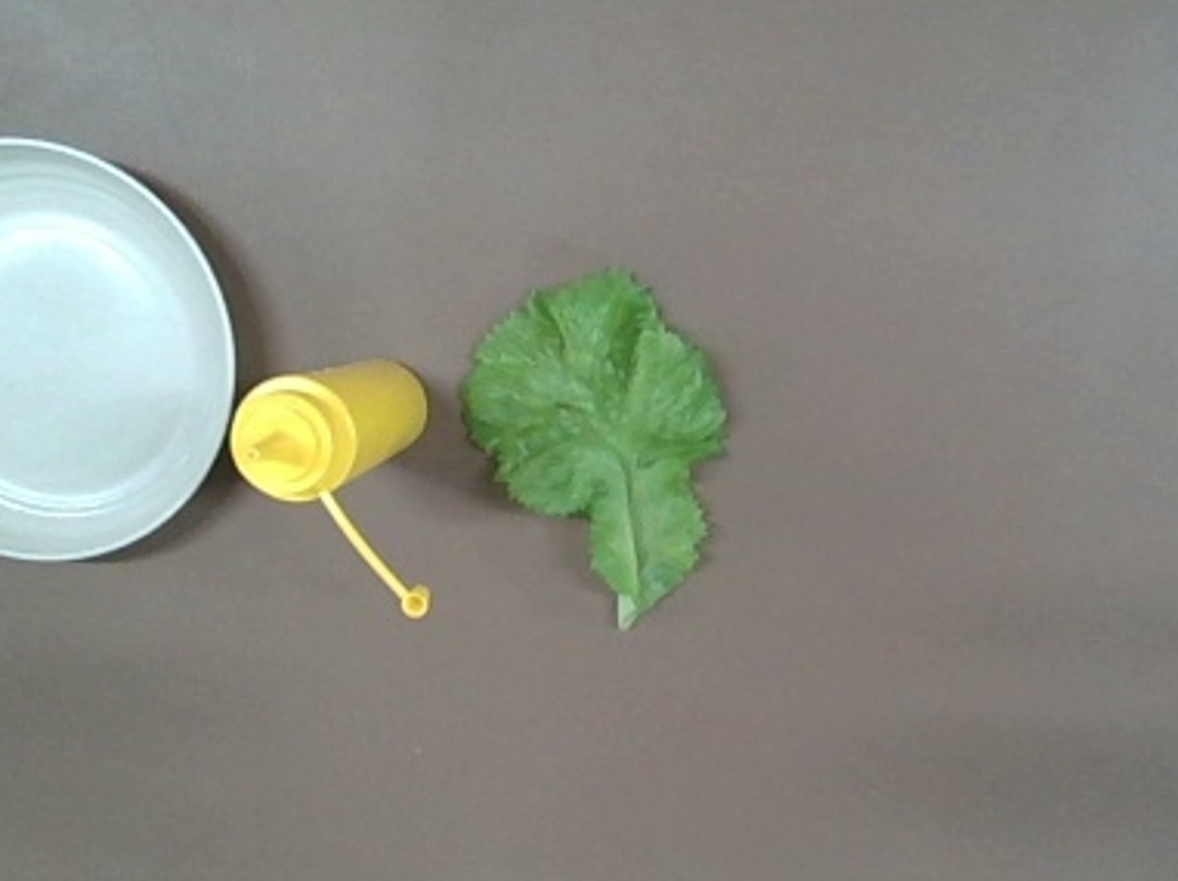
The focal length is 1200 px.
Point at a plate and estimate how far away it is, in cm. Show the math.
Pixel: (26, 344)
Edge pixels: (27, 140), (27, 557)
Size in pixels = 557 - 140 = 417 px
Actual size ~ 19.8 cm
Depth = focal length * actual size / size in pixels = 1200 * 19.8 / 417 = 57.0 cm
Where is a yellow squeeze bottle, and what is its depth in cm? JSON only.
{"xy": [323, 428], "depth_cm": 43.9}
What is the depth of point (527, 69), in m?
0.56
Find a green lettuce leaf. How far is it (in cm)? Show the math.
Pixel: (589, 406)
Edge pixels: (515, 314), (703, 540)
Size in pixels = sqrt((703 - 515)**2 + (540 - 314)**2) = 294 px
Actual size ~ 14.1 cm
Depth = focal length * actual size / size in pixels = 1200 * 14.1 / 294 = 57.6 cm
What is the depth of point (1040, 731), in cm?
60.9
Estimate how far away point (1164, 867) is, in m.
0.62
